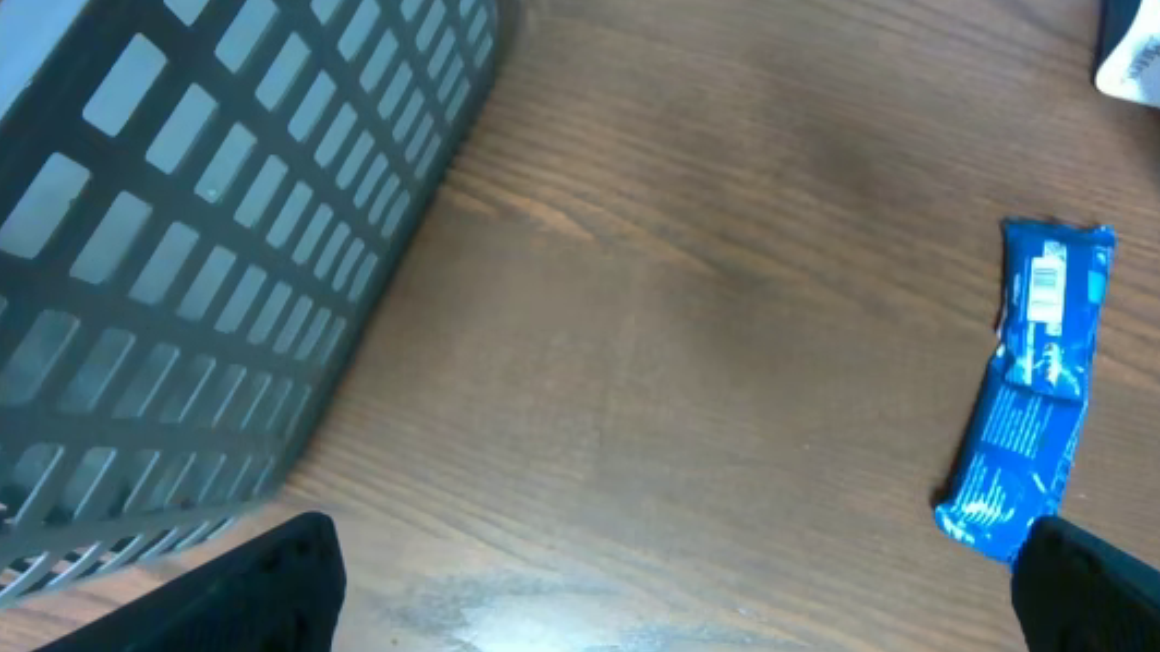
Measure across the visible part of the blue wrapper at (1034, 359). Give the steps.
Actual span: about 19.0 cm
Endpoints: (987, 554), (1068, 225)
Span in pixels = sqrt((1068 - 987)^2 + (554 - 225)^2) = 339 px
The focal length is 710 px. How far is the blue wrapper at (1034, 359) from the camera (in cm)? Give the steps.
Depth = focal length * actual span / span in pixels = 710 * 19.0 / 339 = 39.8 cm
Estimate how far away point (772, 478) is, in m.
0.39
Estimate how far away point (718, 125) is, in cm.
44.2
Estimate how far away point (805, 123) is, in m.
0.44
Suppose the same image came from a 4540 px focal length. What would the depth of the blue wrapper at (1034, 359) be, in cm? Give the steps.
Depth = focal length * actual span / span in pixels = 4540 * 19.0 / 339 = 254.5 cm
